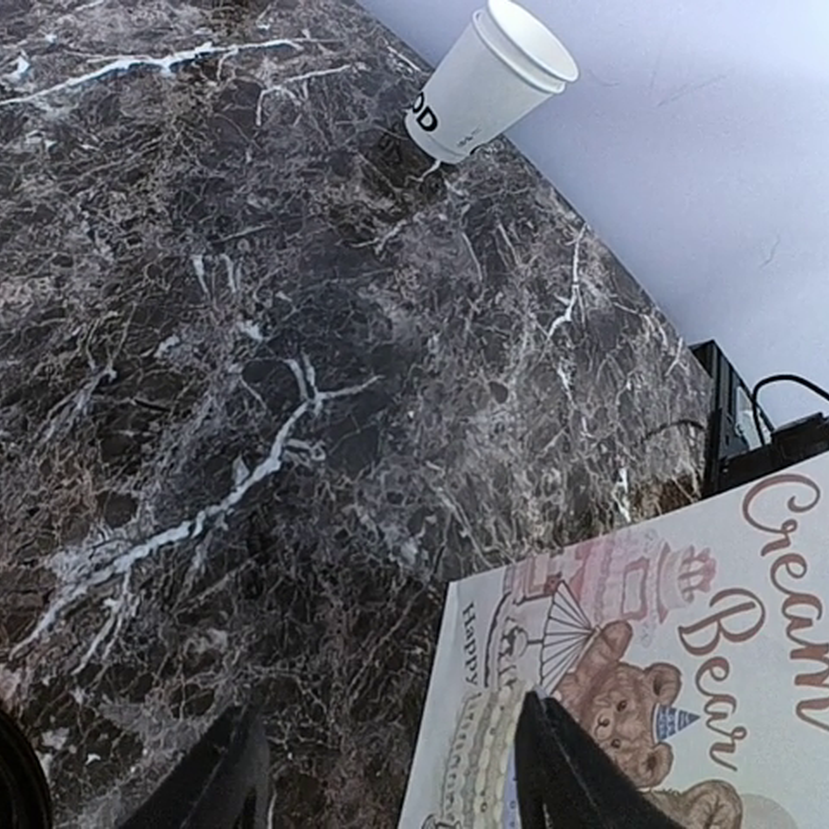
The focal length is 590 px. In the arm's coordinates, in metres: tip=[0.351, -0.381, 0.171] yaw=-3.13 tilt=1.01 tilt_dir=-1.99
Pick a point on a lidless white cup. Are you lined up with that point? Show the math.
Lidless white cup: at (506, 64)
Spot straight below the gripper: (177, 701)
Offset right in the image ~ 0.129 m
Offset up in the image ~ 0.381 m
Image right, in the arm's axes = (cos(yaw), sin(yaw)) = (cos(-3.13), sin(-3.13)) = (-1.000, -0.012)
Image up, in the arm's axes = (-sin(yaw), cos(yaw)) = (0.012, -1.000)
Move = offset right * image right + offset up * image up = 0.129 * (-1.000, -0.012) + 0.381 * (0.012, -1.000) = (-0.124, -0.383) m
Goal = tip + move = (0.351, -0.381) + (-0.124, -0.383) = (0.227, -0.764) m
Length of the move = sqrt((-0.124)**2 + (-0.383)**2) = 0.403 m
Lined up (within 0.02 m)? 0.403 >= 0.02, so no
